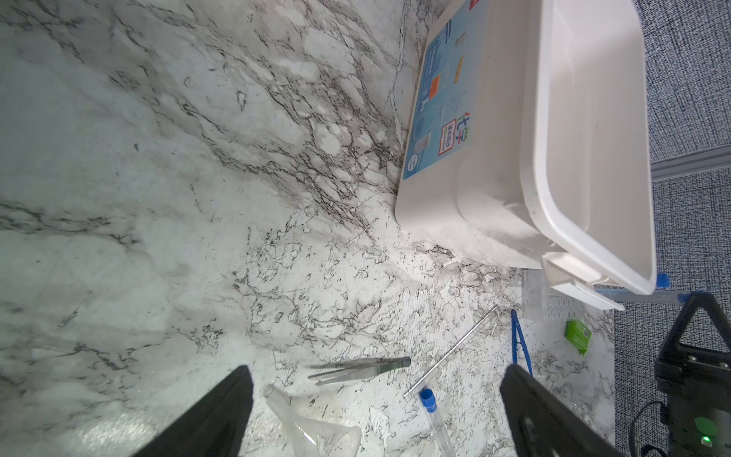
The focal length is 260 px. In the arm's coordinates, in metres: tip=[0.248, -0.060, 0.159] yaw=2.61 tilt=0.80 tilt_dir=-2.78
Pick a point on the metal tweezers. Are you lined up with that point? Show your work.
Metal tweezers: pixel (366, 370)
Spot straight below the gripper: (277, 317)
Gap right in the image ≈ 0.090 m
Gap up in the image ≈ -0.058 m
Image right, in the arm's axes = (cos(yaw), sin(yaw)) = (cos(2.61), sin(2.61)) = (-0.862, 0.507)
Image up, in the arm's axes = (-sin(yaw), cos(yaw)) = (-0.507, -0.862)
Move = gap right * image right + gap up * image up = 0.090 * (-0.862, 0.507) + (-0.058) * (-0.507, -0.862) = (-0.048, 0.096) m
New position = tip + move = (0.248, -0.060) + (-0.048, 0.096) = (0.200, 0.036) m
Length of the move = sqrt((-0.048)^2 + 0.096^2) = 0.107 m
Lined up (within 0.02 m)? 0.107 >= 0.02, so no
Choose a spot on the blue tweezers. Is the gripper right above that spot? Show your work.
Blue tweezers: pixel (514, 315)
Spot straight below the gripper: (277, 317)
Gap right in the image ≈ 0.361 m
Gap up in the image ≈ -0.029 m
Image right, in the arm's axes = (cos(yaw), sin(yaw)) = (cos(2.61), sin(2.61)) = (-0.862, 0.507)
Image up, in the arm's axes = (-sin(yaw), cos(yaw)) = (-0.507, -0.862)
Move = gap right * image right + gap up * image up = 0.361 * (-0.862, 0.507) + (-0.029) * (-0.507, -0.862) = (-0.296, 0.208) m
New position = tip + move = (0.248, -0.060) + (-0.296, 0.208) = (-0.048, 0.148) m
Length of the move = sqrt((-0.296)^2 + 0.208^2) = 0.362 m
Lined up (within 0.02 m)? 0.362 >= 0.02, so no
